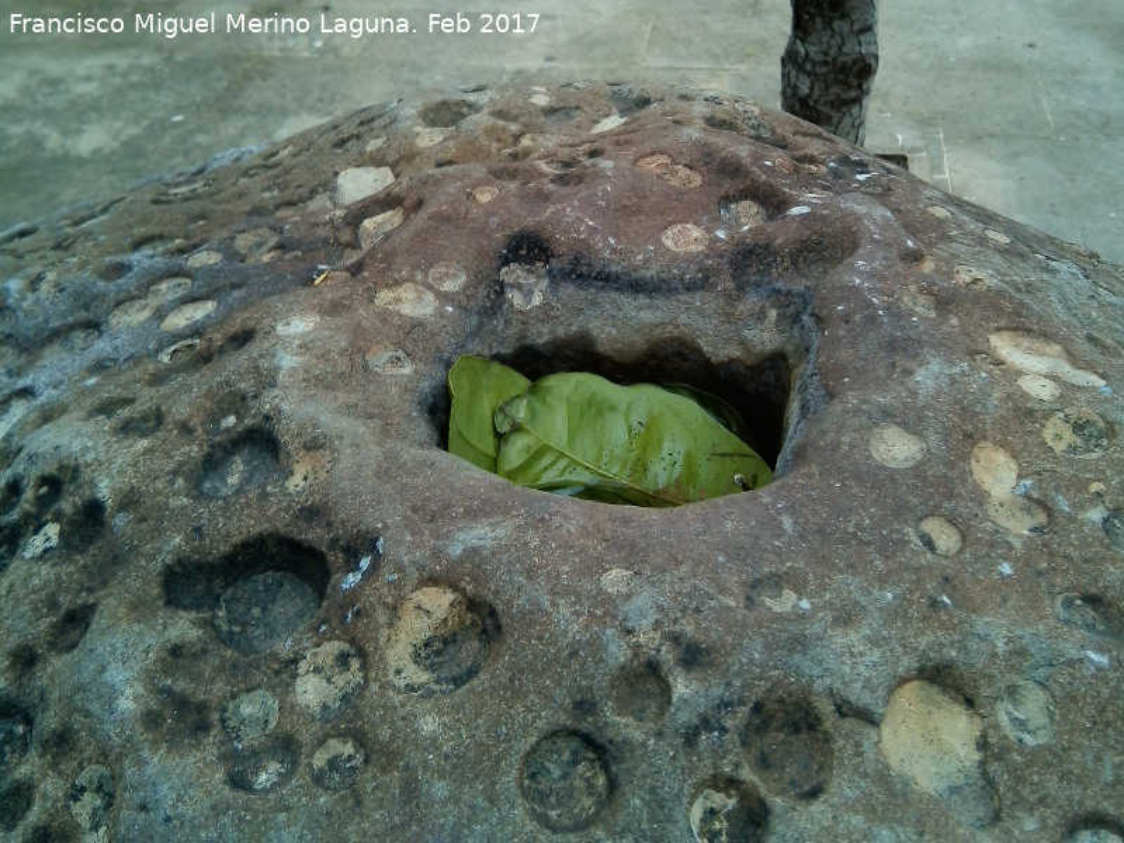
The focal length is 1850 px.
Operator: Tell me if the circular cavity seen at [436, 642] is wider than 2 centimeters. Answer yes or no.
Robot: Yes
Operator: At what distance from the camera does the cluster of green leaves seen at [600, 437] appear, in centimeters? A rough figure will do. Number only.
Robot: 90
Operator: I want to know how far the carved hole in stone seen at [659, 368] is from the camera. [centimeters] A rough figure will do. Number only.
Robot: 95
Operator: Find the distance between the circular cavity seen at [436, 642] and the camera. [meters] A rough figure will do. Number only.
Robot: 0.78
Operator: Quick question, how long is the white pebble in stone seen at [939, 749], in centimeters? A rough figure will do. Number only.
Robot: 7
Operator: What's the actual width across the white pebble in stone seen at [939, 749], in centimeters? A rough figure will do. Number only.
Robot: 4
